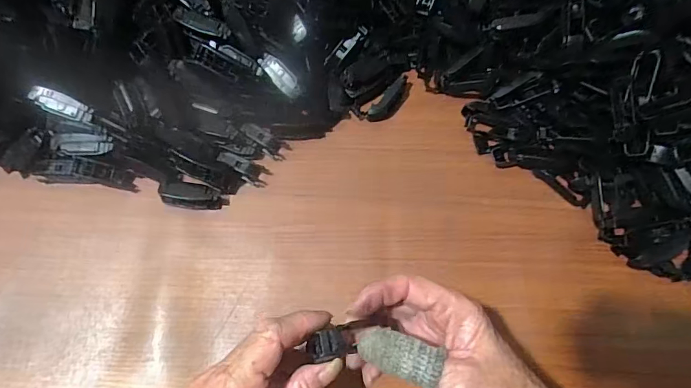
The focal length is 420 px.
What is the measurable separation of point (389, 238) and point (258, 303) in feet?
0.397

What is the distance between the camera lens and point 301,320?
0.805 ft

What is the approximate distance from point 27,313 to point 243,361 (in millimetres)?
229

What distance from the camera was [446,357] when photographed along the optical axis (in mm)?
237

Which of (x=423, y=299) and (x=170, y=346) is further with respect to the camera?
(x=170, y=346)

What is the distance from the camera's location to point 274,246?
1.180ft

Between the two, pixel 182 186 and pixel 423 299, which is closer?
pixel 423 299

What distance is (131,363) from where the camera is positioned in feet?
1.067

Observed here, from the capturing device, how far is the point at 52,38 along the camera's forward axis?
0.336 metres

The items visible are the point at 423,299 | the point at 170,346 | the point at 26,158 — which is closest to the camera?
the point at 423,299

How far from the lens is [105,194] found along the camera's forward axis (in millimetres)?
372

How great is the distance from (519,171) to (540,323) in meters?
0.134

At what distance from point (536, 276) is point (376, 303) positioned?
180 mm

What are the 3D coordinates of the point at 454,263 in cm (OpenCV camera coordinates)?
(9.3, 6.0, 36.3)

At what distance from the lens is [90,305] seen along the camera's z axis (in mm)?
338

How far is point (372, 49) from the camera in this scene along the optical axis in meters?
0.386

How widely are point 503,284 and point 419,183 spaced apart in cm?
11.2

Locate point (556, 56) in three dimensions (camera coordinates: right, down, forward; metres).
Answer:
(0.182, -0.118, 0.365)

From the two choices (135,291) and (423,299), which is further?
(135,291)

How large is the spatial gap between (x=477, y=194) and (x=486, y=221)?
2.6 centimetres

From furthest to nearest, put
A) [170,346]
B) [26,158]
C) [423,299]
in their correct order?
1. [26,158]
2. [170,346]
3. [423,299]

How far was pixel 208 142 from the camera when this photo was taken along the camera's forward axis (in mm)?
362

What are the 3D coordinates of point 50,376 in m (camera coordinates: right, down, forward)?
(-0.224, 0.139, 0.323)
